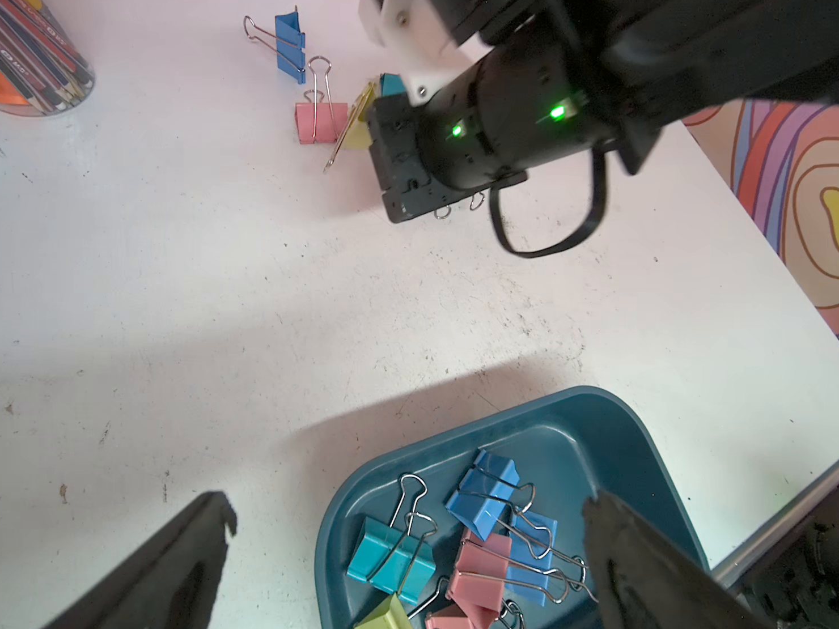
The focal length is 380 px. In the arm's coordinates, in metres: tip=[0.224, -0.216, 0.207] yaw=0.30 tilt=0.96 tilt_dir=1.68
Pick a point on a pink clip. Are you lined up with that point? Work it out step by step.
Pink clip: at (475, 593)
Going straight down, the gripper lands at: (341, 508)
Gap right in the image ≈ 0.093 m
Gap up in the image ≈ -0.048 m
Image right, in the arm's axes = (cos(yaw), sin(yaw)) = (cos(0.30), sin(0.30)) = (0.955, 0.296)
Image up, in the arm's axes = (-sin(yaw), cos(yaw)) = (-0.296, 0.955)
Move = gap right × image right + gap up × image up = 0.093 × (0.955, 0.296) + (-0.048) × (-0.296, 0.955) = (0.103, -0.018) m
New position = tip + move = (0.224, -0.216) + (0.103, -0.018) = (0.327, -0.234) m
Length of the move = √(0.103² + (-0.018)²) = 0.105 m
Lined up (within 0.02 m)? 0.105 ≥ 0.02, so no
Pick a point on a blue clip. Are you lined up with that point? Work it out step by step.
Blue clip: at (478, 501)
Going straight down, the gripper lands at: (341, 508)
Gap right in the image ≈ 0.105 m
Gap up in the image ≈ 0.003 m
Image right, in the arm's axes = (cos(yaw), sin(yaw)) = (cos(0.30), sin(0.30)) = (0.955, 0.296)
Image up, in the arm's axes = (-sin(yaw), cos(yaw)) = (-0.296, 0.955)
Move = gap right × image right + gap up × image up = 0.105 × (0.955, 0.296) + 0.003 × (-0.296, 0.955) = (0.099, 0.034) m
New position = tip + move = (0.224, -0.216) + (0.099, 0.034) = (0.323, -0.182) m
Length of the move = √(0.099² + 0.034²) = 0.105 m
Lined up (within 0.02 m)? 0.105 ≥ 0.02, so no
